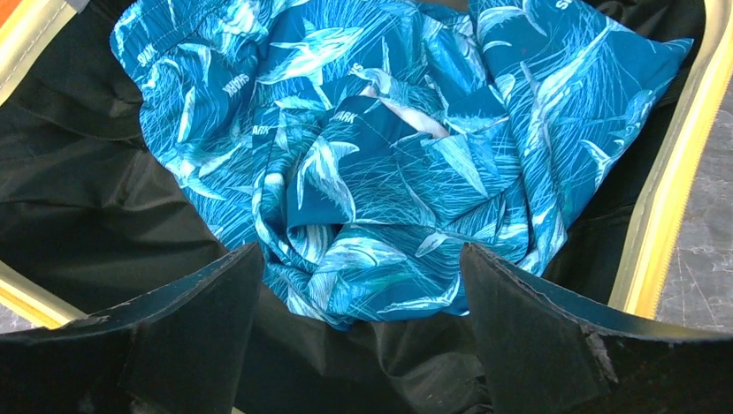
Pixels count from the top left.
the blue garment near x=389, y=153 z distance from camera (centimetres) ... 28
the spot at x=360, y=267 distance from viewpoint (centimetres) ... 24
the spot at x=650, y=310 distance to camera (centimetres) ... 18
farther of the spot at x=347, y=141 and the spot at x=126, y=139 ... spot at x=126, y=139
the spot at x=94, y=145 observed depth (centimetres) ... 30
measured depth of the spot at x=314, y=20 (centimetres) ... 30
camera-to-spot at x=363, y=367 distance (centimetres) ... 27
